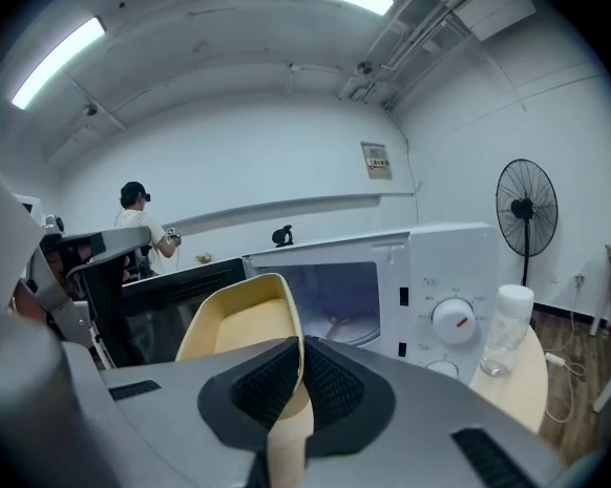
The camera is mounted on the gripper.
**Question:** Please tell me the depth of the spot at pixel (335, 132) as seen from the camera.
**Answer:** 191.4 cm

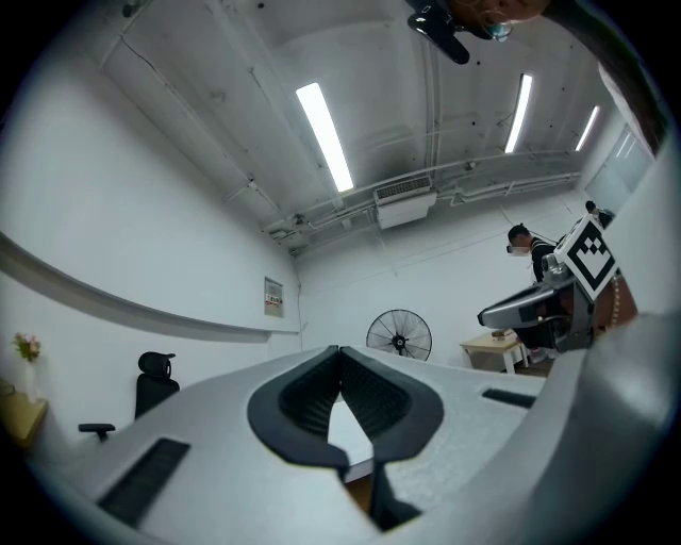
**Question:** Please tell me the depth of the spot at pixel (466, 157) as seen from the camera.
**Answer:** 228.5 cm

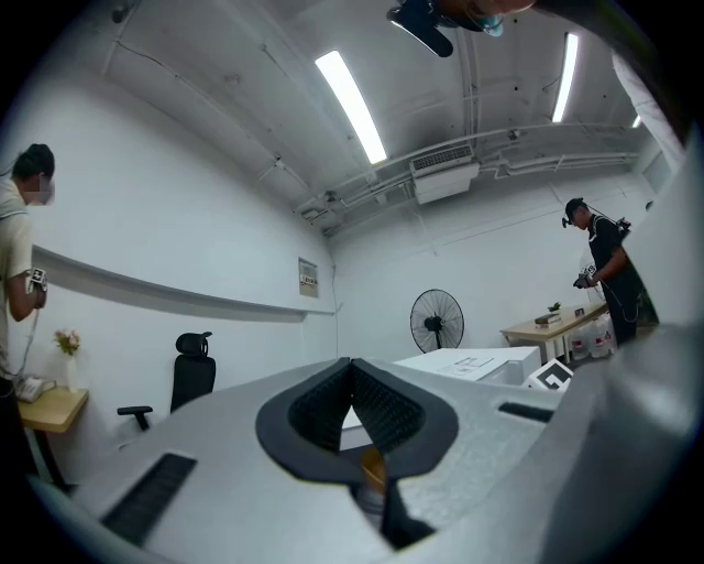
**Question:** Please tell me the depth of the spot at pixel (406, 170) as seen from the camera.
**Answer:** 242.6 cm

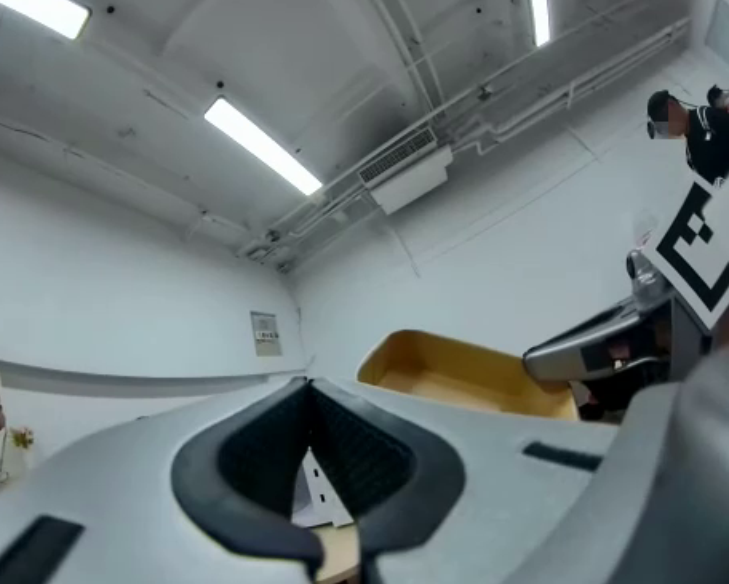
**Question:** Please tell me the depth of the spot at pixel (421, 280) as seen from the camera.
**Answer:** 300.6 cm

